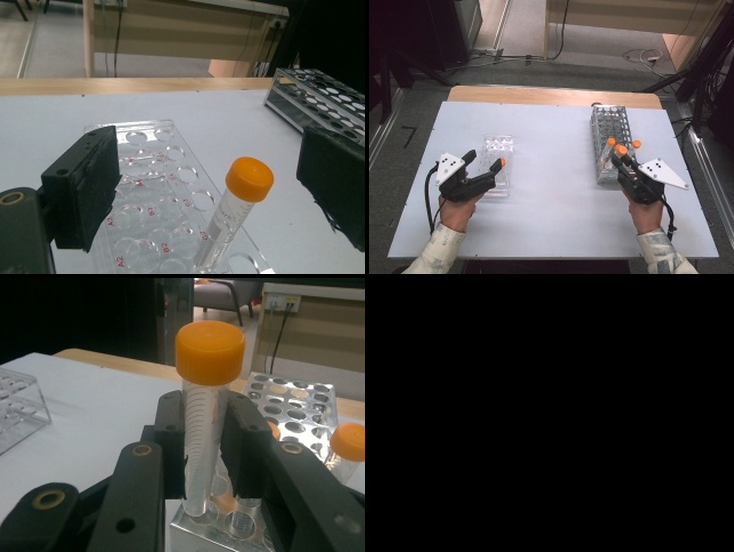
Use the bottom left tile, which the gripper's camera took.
> How much greater is the camera distance to the surface at column 178, row 318 than to the surface at column 129, row 380, in mm? Roughly is fine.
1310 mm
> how far away is the surface at column 54, row 414 from the camera in this shot
[mm] Roughly is fine.
377 mm
> Please compare the metal rack seen at column 290, row 399 and the surface at column 232, row 336 and say which is nearer to the camera.
the surface at column 232, row 336
> How far away does the surface at column 39, row 408 sit from the point where this was shot, in mm? Roughly is fine.
337 mm
